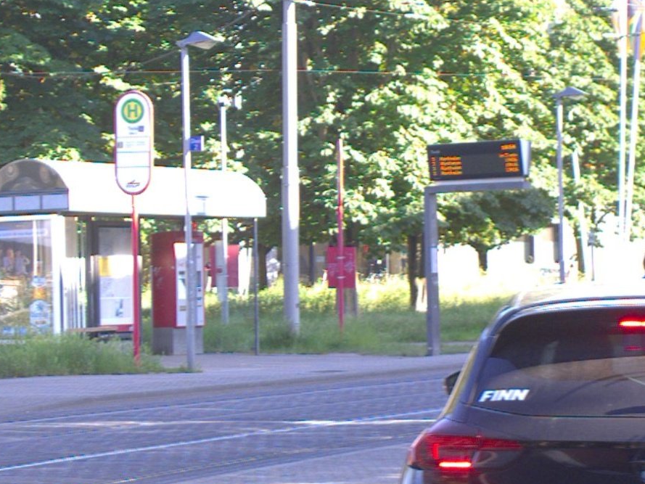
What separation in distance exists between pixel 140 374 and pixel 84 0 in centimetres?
2299

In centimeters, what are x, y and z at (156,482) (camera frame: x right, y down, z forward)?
(-116, 167, 1735)

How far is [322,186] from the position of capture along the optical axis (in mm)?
53407

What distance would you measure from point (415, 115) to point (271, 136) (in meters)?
3.17

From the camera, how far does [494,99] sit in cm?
5646

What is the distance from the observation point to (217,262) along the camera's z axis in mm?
40779

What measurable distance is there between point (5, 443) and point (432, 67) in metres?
32.8

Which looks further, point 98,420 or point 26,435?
point 98,420

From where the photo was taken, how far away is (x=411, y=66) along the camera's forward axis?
172ft

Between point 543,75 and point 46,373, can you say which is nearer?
point 46,373

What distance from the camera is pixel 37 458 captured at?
64.3ft

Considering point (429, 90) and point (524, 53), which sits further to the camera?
point (524, 53)

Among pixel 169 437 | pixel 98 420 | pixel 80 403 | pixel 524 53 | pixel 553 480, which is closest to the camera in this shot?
pixel 553 480

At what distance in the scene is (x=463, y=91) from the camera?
175 ft

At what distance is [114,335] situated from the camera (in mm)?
33031

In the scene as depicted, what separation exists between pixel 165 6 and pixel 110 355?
28.2m

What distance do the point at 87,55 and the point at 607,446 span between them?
151 ft

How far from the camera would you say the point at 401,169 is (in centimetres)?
5339

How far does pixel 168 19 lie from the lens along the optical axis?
63.1 m

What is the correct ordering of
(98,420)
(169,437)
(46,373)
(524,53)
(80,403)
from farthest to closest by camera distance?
(524,53), (46,373), (80,403), (98,420), (169,437)

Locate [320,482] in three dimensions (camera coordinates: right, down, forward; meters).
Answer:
(-0.01, 1.62, 16.86)

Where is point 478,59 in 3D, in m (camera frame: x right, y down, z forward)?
(3.39, -3.95, 54.38)

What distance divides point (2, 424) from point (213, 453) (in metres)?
4.11
